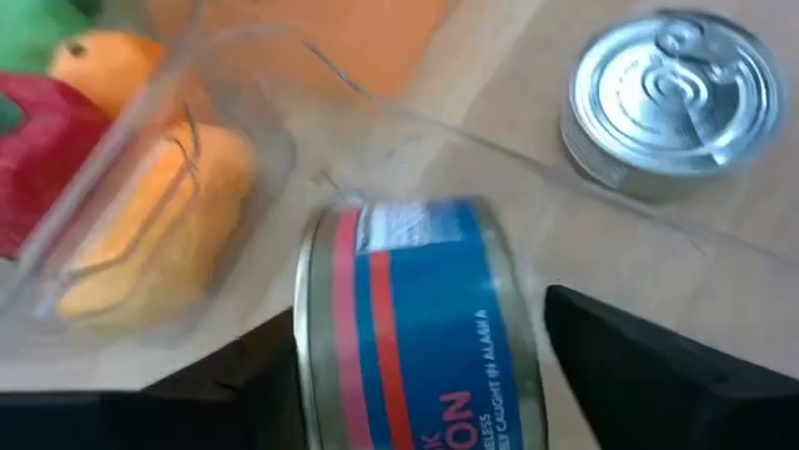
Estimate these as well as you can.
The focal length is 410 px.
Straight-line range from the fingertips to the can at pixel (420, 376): 3.5 cm.
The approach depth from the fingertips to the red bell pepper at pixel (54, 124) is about 7.2 cm.
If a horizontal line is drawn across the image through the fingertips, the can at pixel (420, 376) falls below it.
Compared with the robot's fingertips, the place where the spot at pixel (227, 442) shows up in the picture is lower.
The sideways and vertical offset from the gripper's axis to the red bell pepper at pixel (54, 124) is 15.3 cm left and 4.0 cm up.
